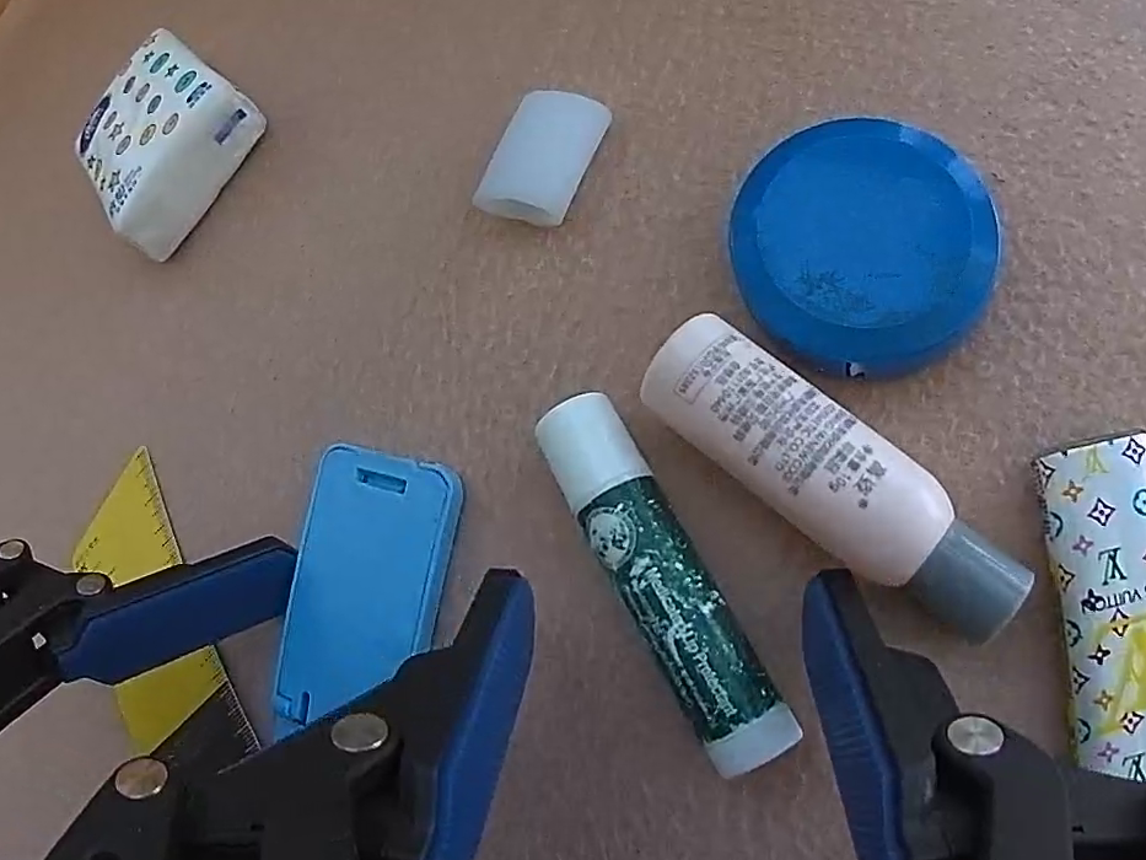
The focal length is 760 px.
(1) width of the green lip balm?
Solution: Maybe 1.4cm.
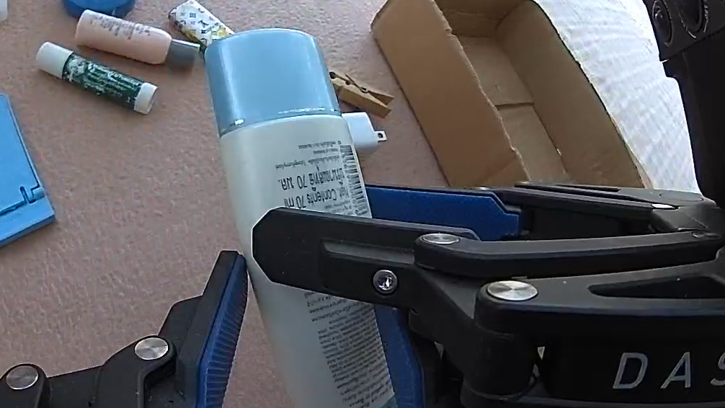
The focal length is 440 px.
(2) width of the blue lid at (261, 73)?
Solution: Maybe 3.6cm.
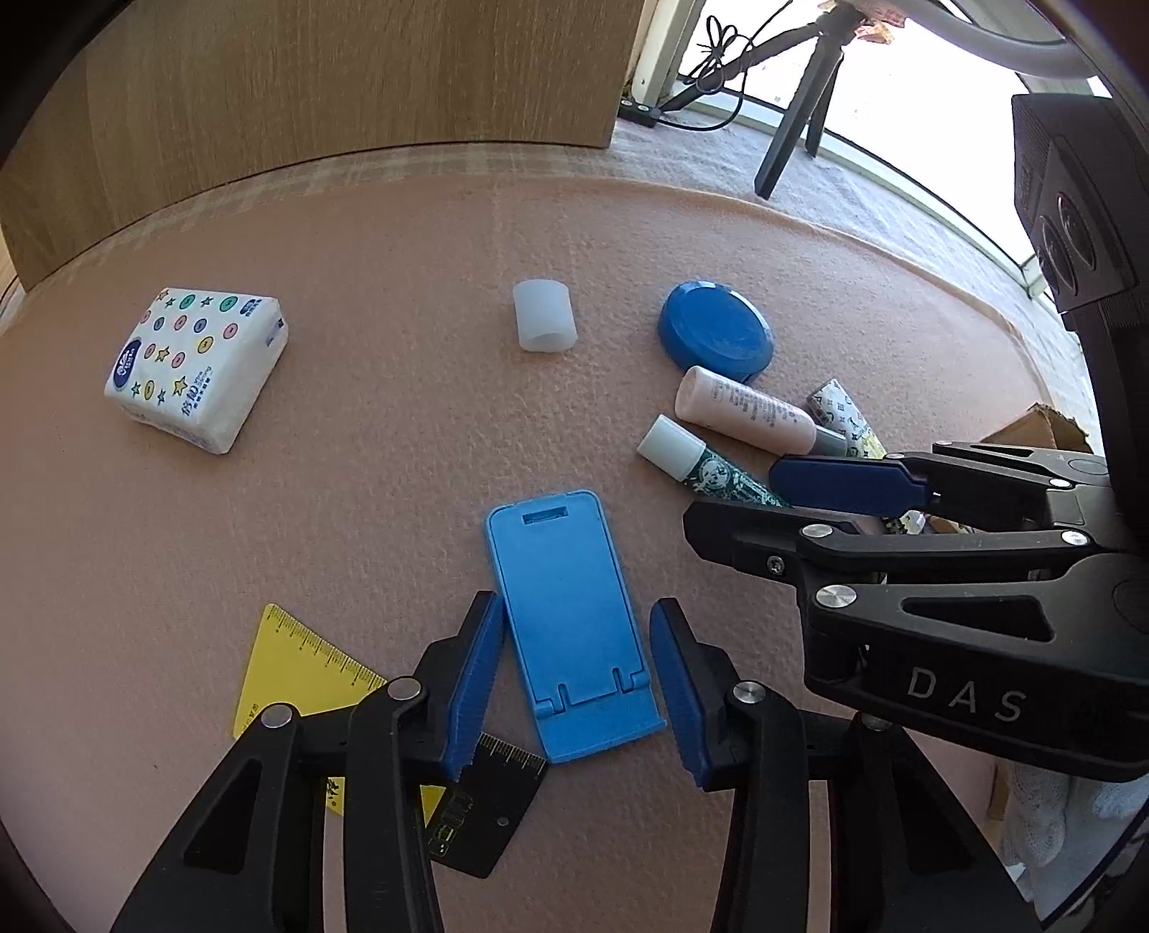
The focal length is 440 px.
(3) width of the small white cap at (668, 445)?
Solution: Maybe 1.9cm.
